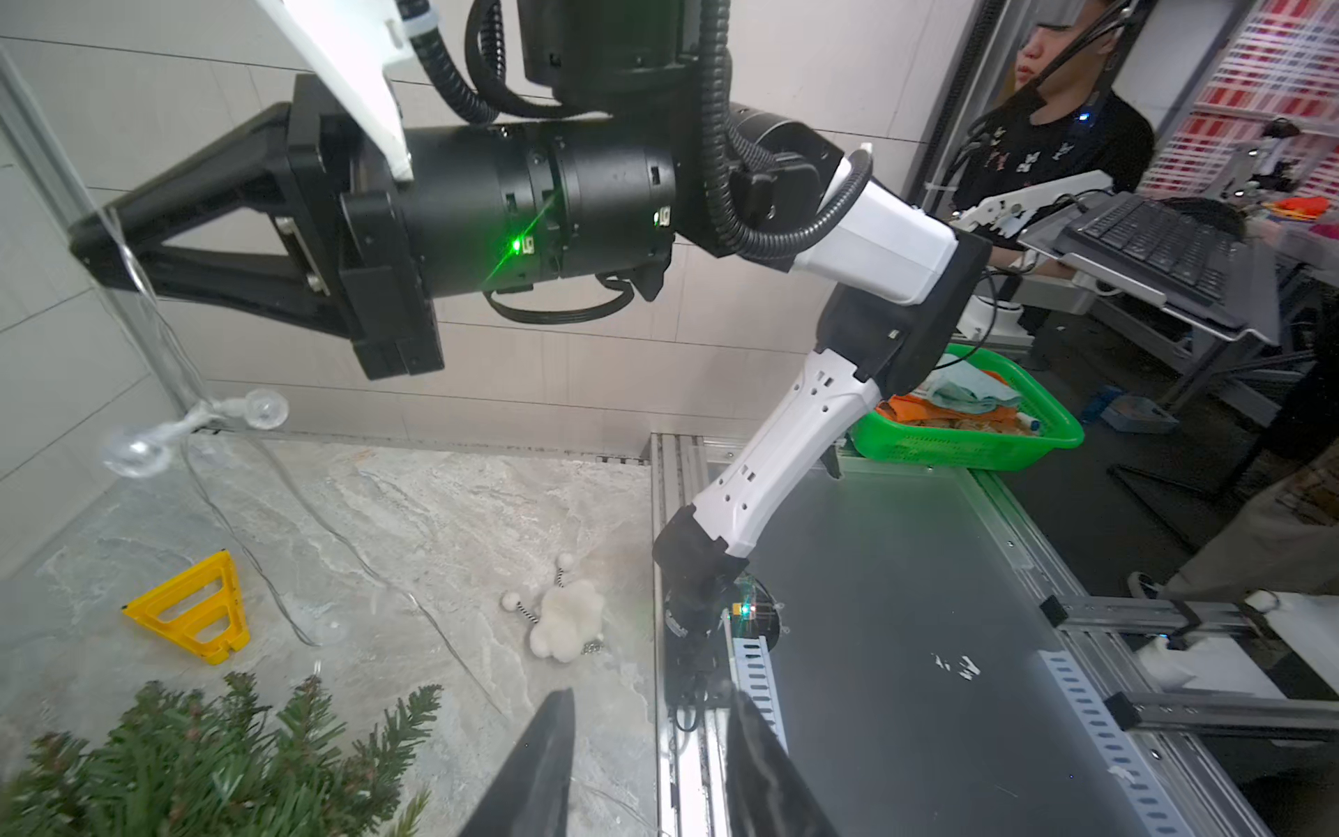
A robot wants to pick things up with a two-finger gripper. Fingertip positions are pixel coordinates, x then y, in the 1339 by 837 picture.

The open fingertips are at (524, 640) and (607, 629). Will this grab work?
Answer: Yes

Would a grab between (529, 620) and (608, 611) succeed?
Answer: Yes

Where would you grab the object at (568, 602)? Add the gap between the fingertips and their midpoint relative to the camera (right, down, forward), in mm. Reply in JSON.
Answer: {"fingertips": [[527, 631], [609, 621]], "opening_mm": 90, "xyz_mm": [-91, 196, 523]}

